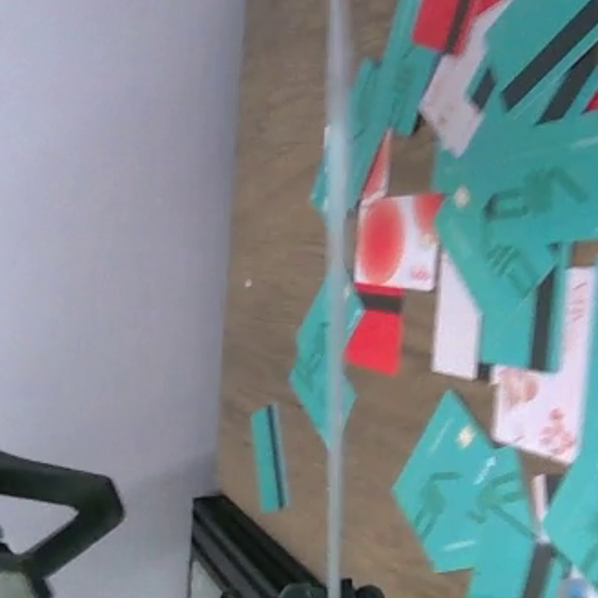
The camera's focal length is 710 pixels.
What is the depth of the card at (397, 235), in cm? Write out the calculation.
Real span ~ 5.2 cm
Endpoints: (393, 284), (401, 197)
Span in the image = sqrt((401 - 393)**2 + (284 - 197)**2) = 87 px
Distance from the camera = focal length * real span / span in the image = 710 * 5.2 / 87 = 42.4 cm
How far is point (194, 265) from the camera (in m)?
0.729
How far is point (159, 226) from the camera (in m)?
0.706
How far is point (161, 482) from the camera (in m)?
0.756
